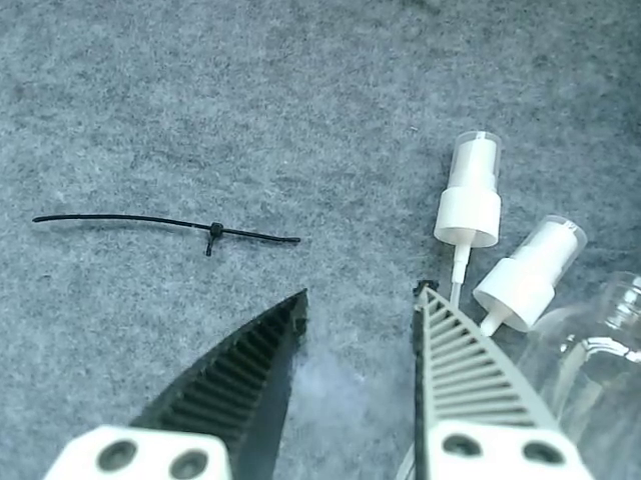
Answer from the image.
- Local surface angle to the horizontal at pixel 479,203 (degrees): 10
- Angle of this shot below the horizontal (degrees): 77
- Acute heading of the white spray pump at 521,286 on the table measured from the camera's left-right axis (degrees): 49
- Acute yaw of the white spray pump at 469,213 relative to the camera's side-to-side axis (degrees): 79
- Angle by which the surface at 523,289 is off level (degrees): 7
